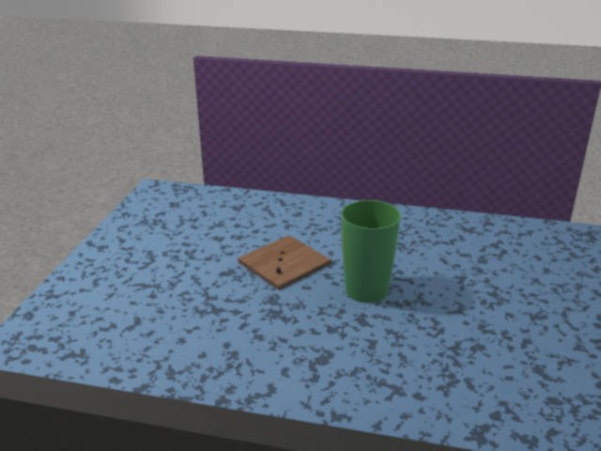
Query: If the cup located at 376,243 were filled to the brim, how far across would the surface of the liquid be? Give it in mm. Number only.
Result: 70
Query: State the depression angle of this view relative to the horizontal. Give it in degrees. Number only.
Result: 30
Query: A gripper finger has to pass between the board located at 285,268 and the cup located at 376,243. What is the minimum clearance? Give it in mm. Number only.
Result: 47
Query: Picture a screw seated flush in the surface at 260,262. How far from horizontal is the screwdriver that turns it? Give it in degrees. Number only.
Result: 90
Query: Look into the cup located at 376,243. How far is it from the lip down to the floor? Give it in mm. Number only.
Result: 111
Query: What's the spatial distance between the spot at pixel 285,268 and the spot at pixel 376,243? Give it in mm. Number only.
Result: 160
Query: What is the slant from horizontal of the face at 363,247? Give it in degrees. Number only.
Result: 87
